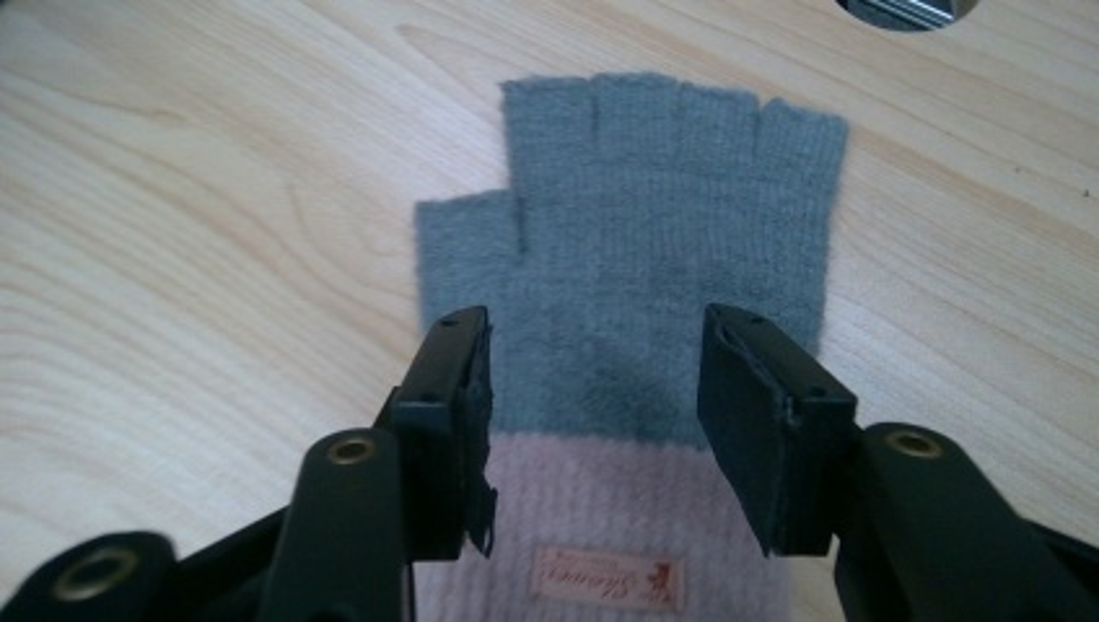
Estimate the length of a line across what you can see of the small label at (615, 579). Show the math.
True span ≈ 3.1 cm
Edge pixels: (535, 572), (682, 586)
Apparent span = √((682 − 535)² + (586 − 572)²) = 148 px
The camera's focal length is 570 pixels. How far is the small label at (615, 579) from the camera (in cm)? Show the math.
Distance from the camera = focal length × true span / apparent span = 570 × 3.1 / 148 = 11.9 cm
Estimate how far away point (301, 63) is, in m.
0.180
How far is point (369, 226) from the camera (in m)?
0.163
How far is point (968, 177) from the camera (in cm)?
15.7
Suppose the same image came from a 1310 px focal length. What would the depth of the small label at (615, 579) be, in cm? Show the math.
Distance from the camera = focal length × true span / apparent span = 1310 × 3.1 / 148 = 27.4 cm
